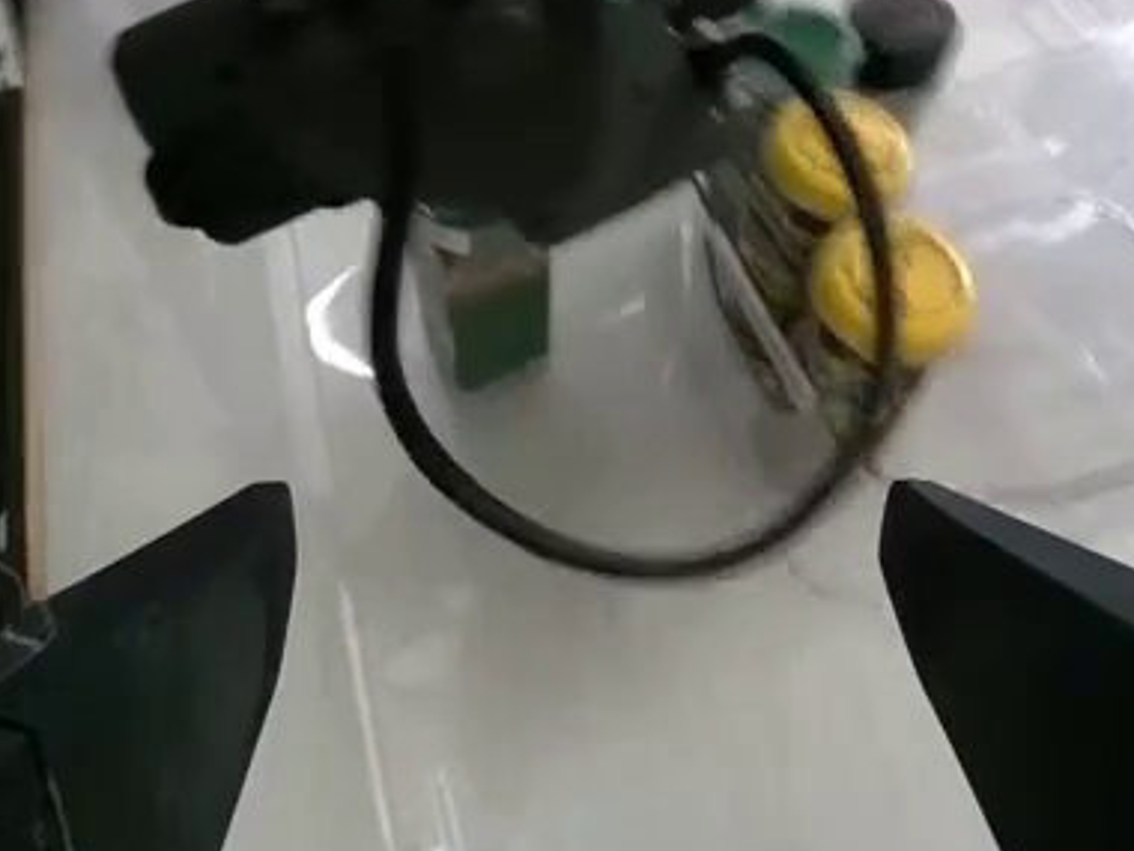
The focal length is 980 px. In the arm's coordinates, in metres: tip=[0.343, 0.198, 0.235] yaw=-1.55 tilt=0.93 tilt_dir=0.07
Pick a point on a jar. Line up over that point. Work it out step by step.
Jar: at (834, 338)
Where the gripper would land: (599, 839)
Error right in the image: about 0.078 m
Error up in the image: about 0.132 m
Image right, in the arm's axes = (cos(yaw), sin(yaw)) = (cos(-1.55), sin(-1.55)) = (0.021, -1.000)
Image up, in the arm's axes = (-sin(yaw), cos(yaw)) = (1.000, 0.021)
Move = error right * image right + error up * image up = 0.078 * (0.021, -1.000) + 0.132 * (1.000, 0.021) = (0.134, -0.075) m
Target = tip + move = (0.343, 0.198) + (0.134, -0.075) = (0.477, 0.123) m
Distance to move = sqrt(0.134^2 + (-0.075)^2) = 0.154 m
Lined up to begin with (within 0.02 m)? 0.154 >= 0.02, so no
